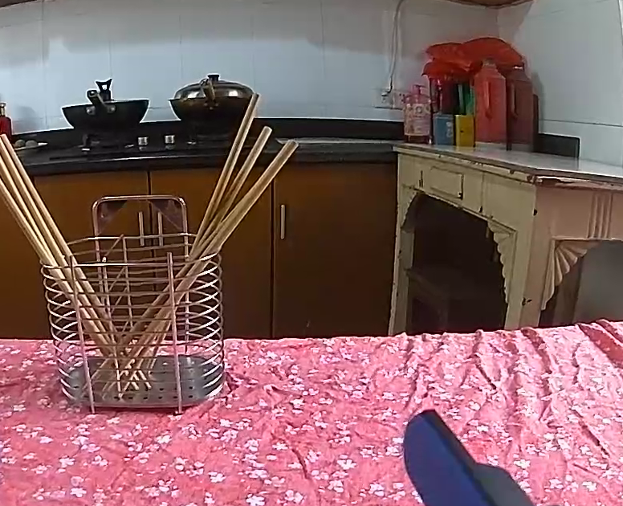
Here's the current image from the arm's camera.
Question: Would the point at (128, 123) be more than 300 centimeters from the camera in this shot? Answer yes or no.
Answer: No

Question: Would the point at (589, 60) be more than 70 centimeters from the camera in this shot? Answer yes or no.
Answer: Yes

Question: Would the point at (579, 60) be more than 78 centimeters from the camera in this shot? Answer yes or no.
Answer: Yes

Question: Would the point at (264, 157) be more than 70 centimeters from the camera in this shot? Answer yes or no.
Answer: Yes

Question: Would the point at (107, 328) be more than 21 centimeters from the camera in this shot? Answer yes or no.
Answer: Yes

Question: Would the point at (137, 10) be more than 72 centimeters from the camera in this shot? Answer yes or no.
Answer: Yes

